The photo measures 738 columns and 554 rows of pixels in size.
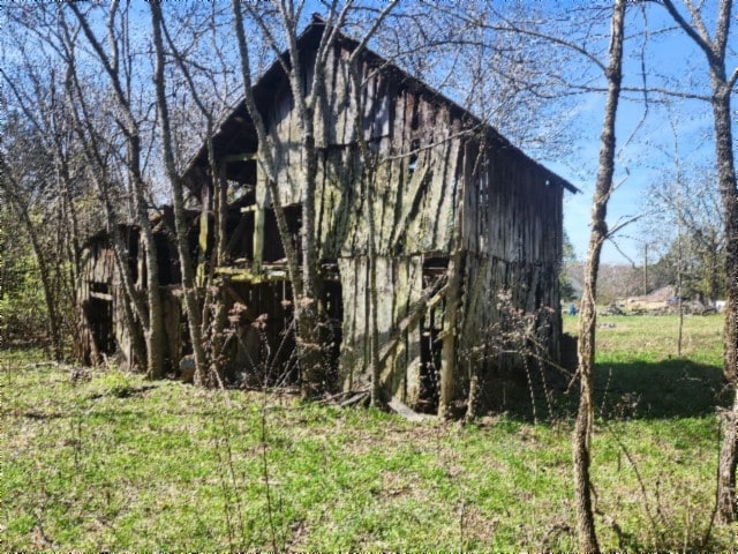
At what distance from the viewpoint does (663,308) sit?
3841 centimetres

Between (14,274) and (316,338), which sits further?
(14,274)

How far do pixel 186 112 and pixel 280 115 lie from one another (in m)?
9.04

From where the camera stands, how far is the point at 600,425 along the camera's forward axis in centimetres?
811

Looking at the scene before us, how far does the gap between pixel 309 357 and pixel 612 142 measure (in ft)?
24.2

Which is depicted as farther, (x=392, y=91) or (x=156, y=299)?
(x=156, y=299)

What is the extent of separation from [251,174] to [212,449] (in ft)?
30.3

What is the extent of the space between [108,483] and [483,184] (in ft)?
25.7

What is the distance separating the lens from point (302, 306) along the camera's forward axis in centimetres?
931

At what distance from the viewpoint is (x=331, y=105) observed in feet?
35.3

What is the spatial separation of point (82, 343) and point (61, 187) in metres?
4.88

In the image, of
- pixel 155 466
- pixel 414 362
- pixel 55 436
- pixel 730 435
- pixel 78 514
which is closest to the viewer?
pixel 730 435

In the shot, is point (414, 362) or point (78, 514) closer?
point (78, 514)

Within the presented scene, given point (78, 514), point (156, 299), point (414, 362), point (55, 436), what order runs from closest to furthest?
point (78, 514) < point (55, 436) < point (414, 362) < point (156, 299)

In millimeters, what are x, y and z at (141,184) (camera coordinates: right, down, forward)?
(-5004, -2040, 10898)

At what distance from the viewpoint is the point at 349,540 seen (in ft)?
15.0

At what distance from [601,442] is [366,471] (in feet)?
11.9

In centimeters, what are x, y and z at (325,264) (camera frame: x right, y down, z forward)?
(-92, -26, 1053)

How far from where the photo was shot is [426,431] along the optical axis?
8.06 metres

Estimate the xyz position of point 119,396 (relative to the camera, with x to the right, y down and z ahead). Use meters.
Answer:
(-5.09, 2.43, 10.11)

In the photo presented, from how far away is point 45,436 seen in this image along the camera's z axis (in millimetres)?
7496

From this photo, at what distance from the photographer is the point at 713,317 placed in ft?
98.0

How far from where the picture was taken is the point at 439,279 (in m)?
8.91
